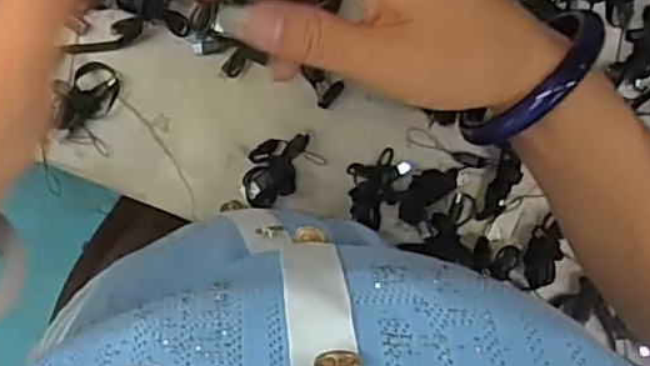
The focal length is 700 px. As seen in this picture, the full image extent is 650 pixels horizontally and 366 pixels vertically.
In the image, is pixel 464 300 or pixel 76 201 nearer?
pixel 464 300

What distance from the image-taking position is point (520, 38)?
0.867 ft

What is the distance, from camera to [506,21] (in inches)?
10.21

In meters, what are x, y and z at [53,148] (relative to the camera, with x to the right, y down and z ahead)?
(-0.196, -0.025, 0.491)

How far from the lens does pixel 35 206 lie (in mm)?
1078

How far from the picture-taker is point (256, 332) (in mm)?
270

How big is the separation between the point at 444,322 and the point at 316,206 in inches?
10.44

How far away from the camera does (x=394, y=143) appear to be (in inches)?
20.94

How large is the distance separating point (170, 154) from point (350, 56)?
0.928 ft

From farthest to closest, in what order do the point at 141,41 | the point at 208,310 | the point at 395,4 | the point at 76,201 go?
the point at 76,201, the point at 141,41, the point at 208,310, the point at 395,4

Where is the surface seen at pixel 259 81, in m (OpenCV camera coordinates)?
(-0.049, -0.075, 0.513)

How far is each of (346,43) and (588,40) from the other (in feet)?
0.314

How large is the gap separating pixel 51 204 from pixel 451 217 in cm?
77.3

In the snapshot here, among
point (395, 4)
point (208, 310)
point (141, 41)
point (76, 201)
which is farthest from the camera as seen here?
point (76, 201)

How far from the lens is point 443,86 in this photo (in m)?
0.264

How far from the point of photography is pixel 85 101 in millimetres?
487

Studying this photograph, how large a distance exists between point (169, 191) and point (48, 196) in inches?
26.27

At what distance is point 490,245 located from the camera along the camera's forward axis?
21.55 inches

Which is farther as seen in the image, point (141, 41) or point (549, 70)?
point (141, 41)

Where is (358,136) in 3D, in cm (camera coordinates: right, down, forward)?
(2.4, -3.5, 52.4)

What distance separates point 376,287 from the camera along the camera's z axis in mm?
282

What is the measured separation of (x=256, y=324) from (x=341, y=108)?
278mm

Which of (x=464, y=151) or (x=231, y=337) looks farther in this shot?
(x=464, y=151)
